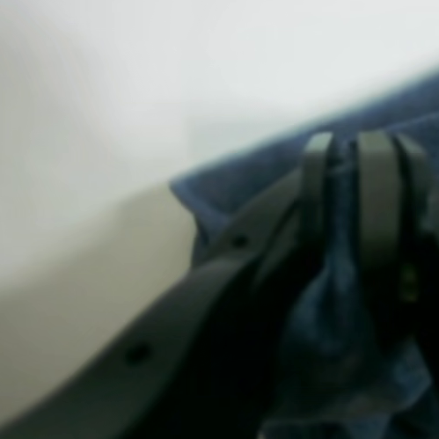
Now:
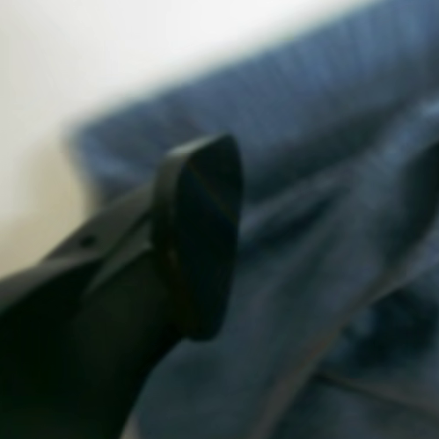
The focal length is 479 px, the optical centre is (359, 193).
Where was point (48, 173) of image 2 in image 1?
[84, 253]
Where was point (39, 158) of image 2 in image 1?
[75, 238]
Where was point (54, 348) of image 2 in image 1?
on the gripper
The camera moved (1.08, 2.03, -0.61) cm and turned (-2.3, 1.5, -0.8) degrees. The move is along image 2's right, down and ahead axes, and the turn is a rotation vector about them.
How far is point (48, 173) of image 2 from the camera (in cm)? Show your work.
Same point in image 1: (84, 253)
Lens distortion: small
With the camera's turn undone = (84, 253) rotated by (2.3, -1.5, 0.8) degrees = (68, 230)
Disparity in y = 230 - 173 = 57 px
Pixels from centre = 230 - 193 = 37 px
Depth = (focal length * move down - pixels from centre * move ahead) / disparity = (479 * 2.03 - 37 * (-0.61)) / 57 = (972.37 - (-22.57)) / 57 = 994.94 / 57 = 17.5 cm
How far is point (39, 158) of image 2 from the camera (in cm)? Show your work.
Same point in image 1: (75, 238)
Lens distortion: small
With the camera's turn undone = (75, 238) rotated by (2.3, -1.5, 0.8) degrees = (58, 215)
Disparity in y = 215 - 158 = 57 px
Pixels from centre = 215 - 193 = 22 px
Depth = (focal length * move down - pixels from centre * move ahead) / disparity = (479 * 2.03 - 22 * (-0.61)) / 57 = (972.37 - (-13.42)) / 57 = 985.79 / 57 = 17.3 cm
